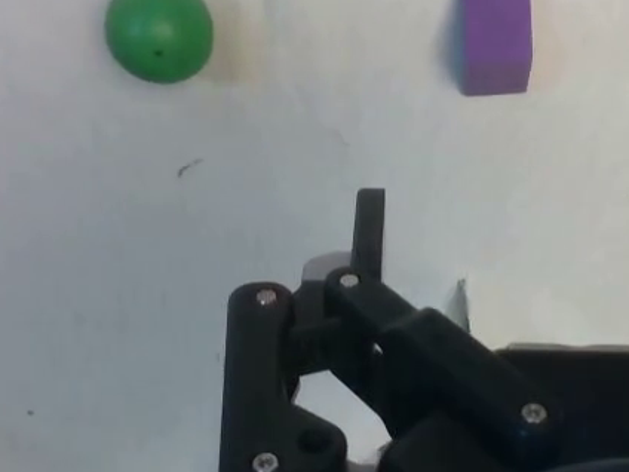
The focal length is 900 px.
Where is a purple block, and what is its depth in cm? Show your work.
Pixel: (496, 2)
Edge pixels: (464, 35), (532, 34)
Apparent size = √((532 - 464)² + (35 - 34)²) = 68 px
Physical size ≈ 2.8 cm
Distance = focal length × physical size / apparent size = 900 × 2.8 / 68 = 37.1 cm
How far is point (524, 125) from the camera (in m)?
0.430
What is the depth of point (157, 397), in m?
0.552
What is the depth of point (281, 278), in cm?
49.1
